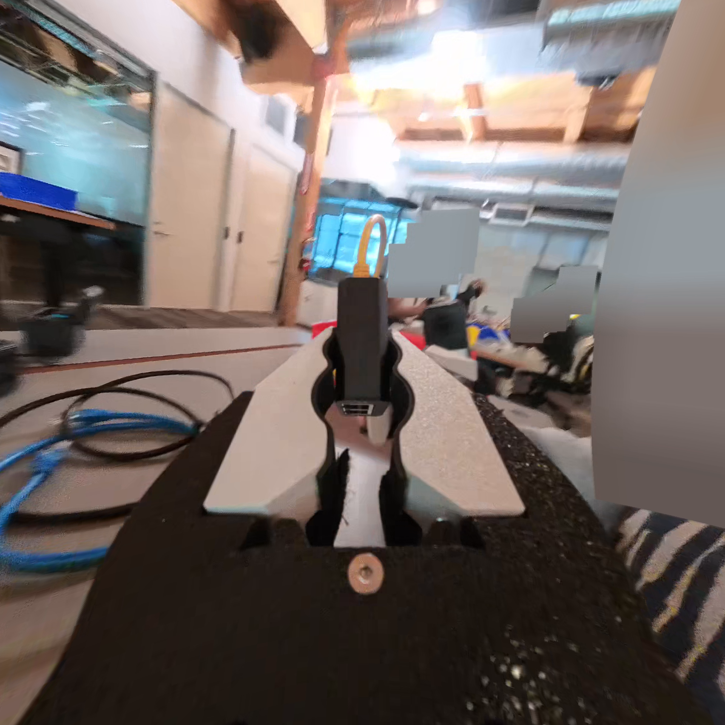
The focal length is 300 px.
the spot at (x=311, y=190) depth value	362.5 cm
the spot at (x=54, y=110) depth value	263.5 cm
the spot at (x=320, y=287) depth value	483.9 cm
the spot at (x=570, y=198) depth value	450.7 cm
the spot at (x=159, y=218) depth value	353.8 cm
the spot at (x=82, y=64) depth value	269.0 cm
